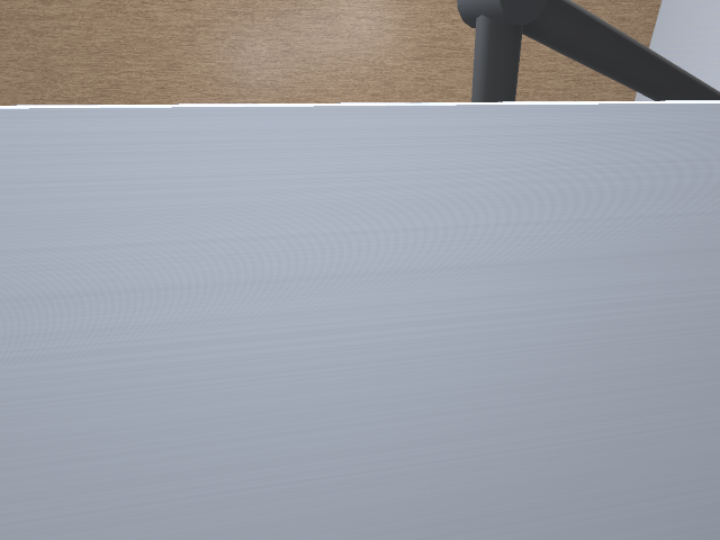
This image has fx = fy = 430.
- For this image, is point (114, 281) less than 0.14 m away from the camera? (Y/N)
- N
- depth of point (636, 174)
I need it in meters. No need to be exact.
- Approximately 0.38 m.
- What's the spatial distance between point (666, 70) and point (619, 69) (meters)? No need to be exact.
- The distance is about 0.09 m.
- Check whether the distance from the camera to point (681, 95) exceeds 0.4 m. (Y/N)
- Y
- Find out if point (666, 70) is farther than 0.9 m from the camera
(Y/N)
- N
